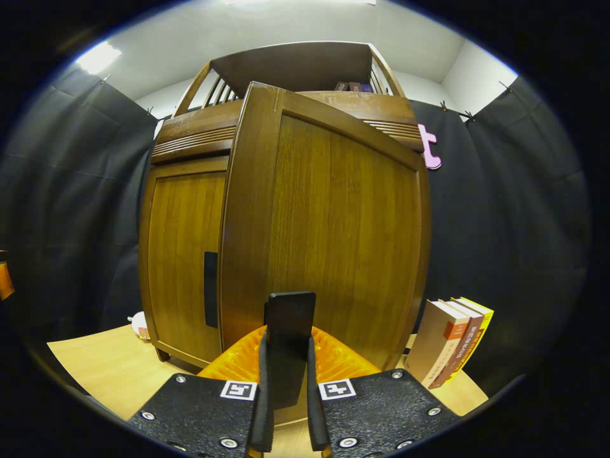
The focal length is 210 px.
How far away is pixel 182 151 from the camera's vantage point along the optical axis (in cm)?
35.8

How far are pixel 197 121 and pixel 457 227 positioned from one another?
1081 mm

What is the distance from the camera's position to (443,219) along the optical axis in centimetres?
78.2

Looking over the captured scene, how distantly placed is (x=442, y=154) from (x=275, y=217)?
106.6 centimetres

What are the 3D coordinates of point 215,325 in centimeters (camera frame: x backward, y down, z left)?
(-28.6, 18.7, 14.8)

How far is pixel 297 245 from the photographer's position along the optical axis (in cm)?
16.8

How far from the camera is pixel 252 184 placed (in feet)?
0.504

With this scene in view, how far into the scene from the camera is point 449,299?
2.404ft

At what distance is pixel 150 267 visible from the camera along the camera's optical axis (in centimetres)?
35.1

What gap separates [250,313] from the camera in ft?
0.487

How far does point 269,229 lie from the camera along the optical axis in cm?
15.8

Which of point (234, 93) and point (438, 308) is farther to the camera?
point (234, 93)

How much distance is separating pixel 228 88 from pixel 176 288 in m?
0.955

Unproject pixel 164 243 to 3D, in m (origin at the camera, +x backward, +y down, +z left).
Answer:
(-0.351, 0.034, 0.291)

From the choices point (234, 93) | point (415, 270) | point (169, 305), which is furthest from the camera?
point (234, 93)

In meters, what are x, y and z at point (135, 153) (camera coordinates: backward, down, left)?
(-0.878, -0.567, 1.064)

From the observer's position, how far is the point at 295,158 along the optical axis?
169 mm

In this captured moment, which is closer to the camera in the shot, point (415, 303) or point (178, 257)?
point (415, 303)

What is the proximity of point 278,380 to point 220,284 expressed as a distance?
3.97 inches

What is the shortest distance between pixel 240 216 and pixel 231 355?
111mm

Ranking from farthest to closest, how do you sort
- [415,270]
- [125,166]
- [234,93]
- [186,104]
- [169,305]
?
[125,166]
[234,93]
[186,104]
[169,305]
[415,270]

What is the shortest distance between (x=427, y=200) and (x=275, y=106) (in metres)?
0.271

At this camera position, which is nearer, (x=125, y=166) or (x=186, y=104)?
(x=186, y=104)
